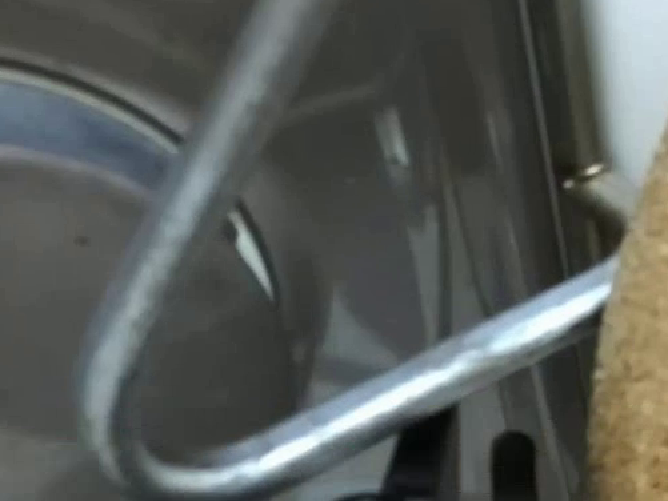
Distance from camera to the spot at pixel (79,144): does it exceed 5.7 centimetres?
yes

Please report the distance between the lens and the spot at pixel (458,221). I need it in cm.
17.6 centimetres

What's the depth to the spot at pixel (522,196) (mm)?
179 millimetres

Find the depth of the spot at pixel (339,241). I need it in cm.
16.9 centimetres

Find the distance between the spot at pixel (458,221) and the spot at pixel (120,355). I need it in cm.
8.0 centimetres

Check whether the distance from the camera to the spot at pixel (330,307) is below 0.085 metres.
no

